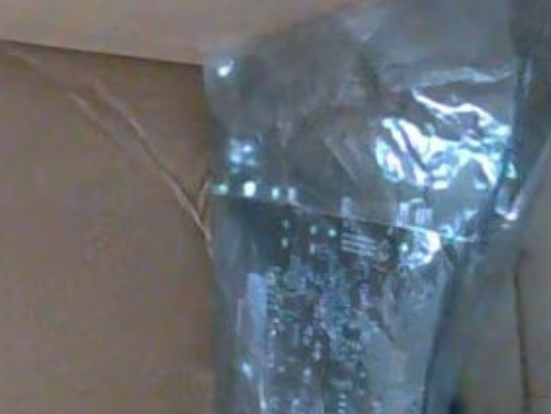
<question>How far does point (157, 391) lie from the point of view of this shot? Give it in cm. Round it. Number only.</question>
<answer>27</answer>
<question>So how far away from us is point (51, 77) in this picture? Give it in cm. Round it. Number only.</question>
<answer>25</answer>
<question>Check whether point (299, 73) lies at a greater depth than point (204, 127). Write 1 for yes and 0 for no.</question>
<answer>0</answer>
